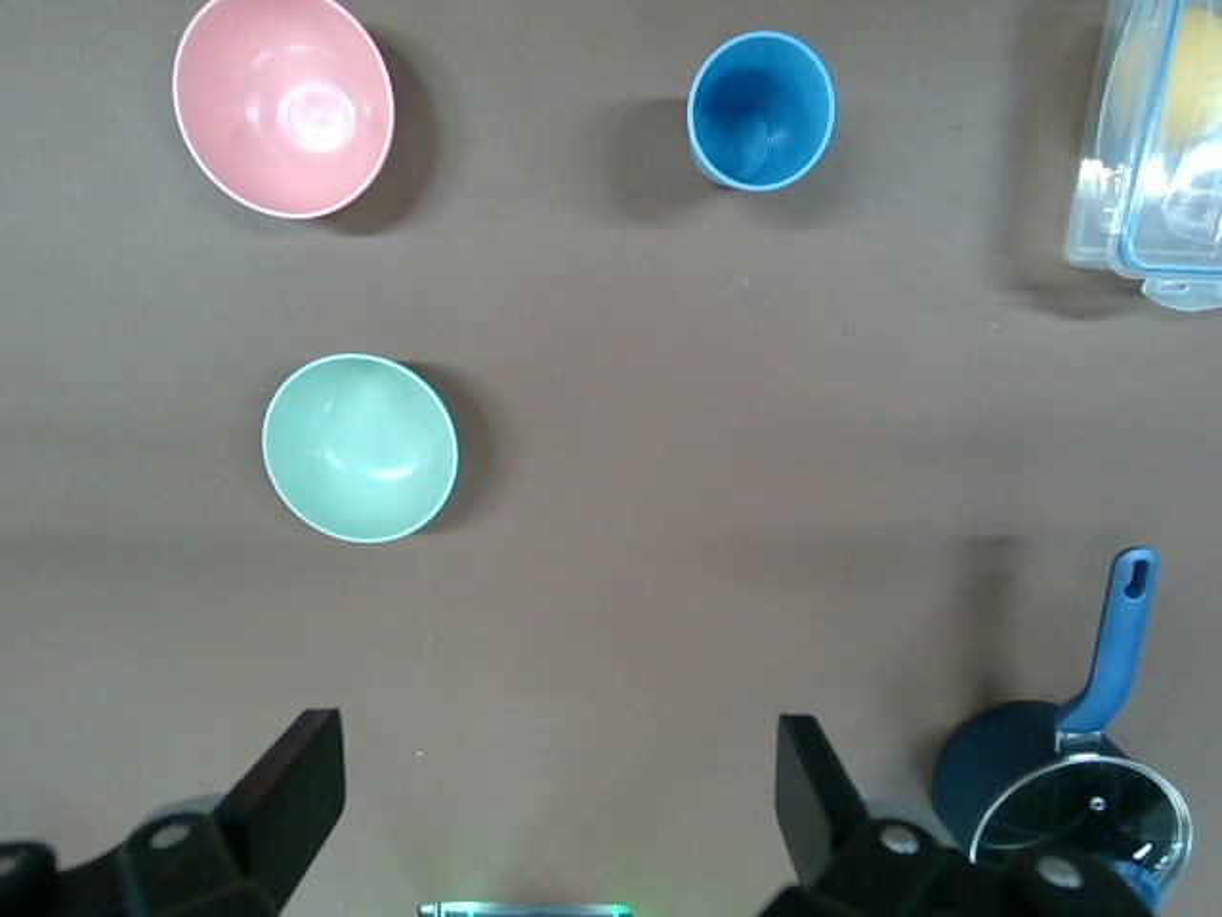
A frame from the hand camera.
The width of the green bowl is 12.5 cm.
